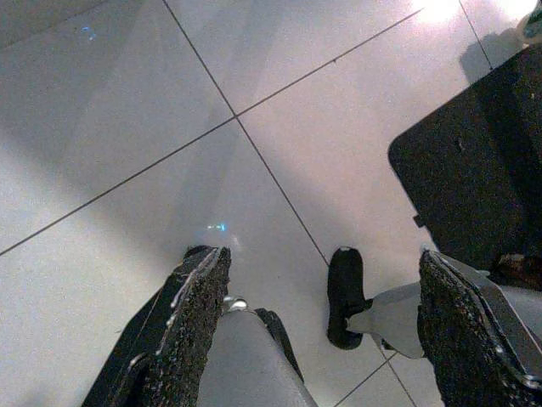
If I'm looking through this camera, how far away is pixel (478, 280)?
8.9 cm.

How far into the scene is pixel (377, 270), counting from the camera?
72.2 cm.

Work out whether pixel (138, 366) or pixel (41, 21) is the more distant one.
Pixel (41, 21).

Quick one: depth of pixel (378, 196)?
71.7 cm.

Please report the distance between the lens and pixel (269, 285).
66.5 cm.

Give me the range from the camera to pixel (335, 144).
69.2 cm.

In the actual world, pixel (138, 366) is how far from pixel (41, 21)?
65.8 cm.

